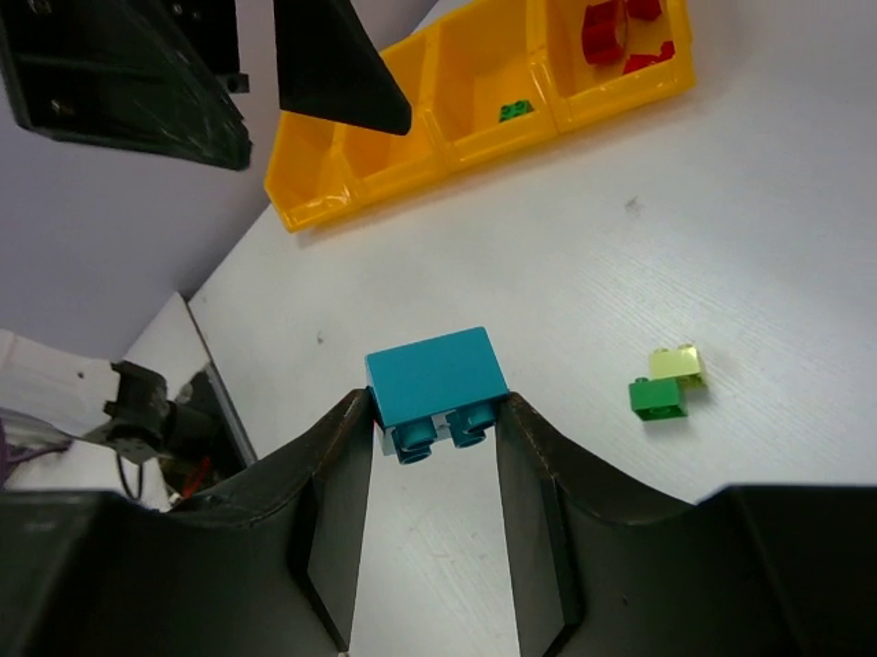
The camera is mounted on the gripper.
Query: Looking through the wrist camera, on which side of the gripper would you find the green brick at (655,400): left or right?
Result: right
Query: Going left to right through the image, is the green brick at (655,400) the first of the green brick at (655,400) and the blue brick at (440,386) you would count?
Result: no
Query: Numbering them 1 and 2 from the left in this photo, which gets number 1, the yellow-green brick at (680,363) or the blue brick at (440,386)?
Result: the blue brick
